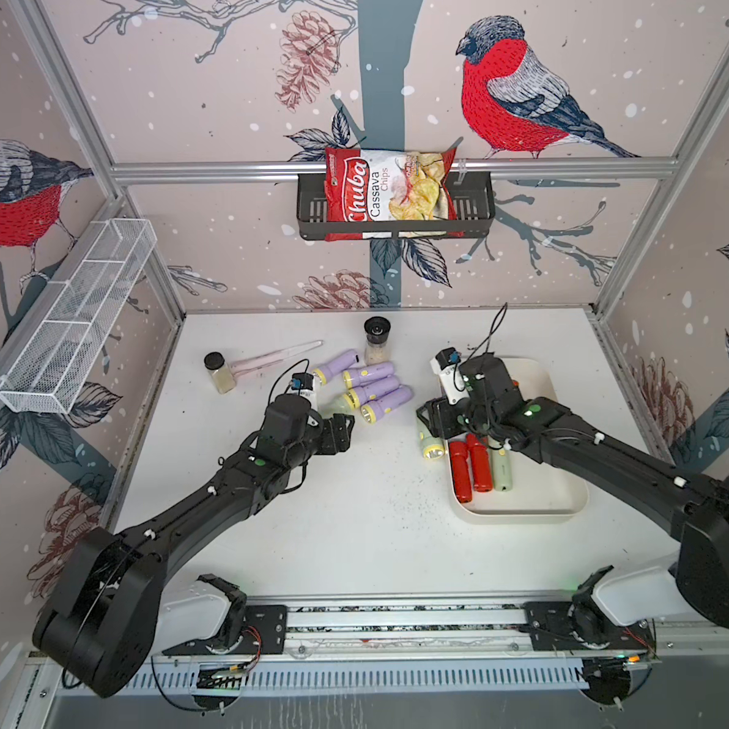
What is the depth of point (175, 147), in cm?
92.4
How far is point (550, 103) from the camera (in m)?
0.879
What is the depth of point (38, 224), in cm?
77.8
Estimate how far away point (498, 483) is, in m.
0.885
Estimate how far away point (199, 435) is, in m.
1.000
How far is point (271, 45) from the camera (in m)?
0.806
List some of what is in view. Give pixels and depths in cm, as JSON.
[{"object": "red flashlight upright", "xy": [458, 452], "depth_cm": 91.8}, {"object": "aluminium front rail", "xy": [471, 632], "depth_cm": 75.7}, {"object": "white wire mesh shelf", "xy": [47, 377], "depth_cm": 70.7}, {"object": "red cassava chips bag", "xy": [361, 185], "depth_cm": 88.6}, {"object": "small glass spice bottle", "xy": [214, 362], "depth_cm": 100.0}, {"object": "black-top pepper grinder", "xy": [377, 328], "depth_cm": 103.8}]
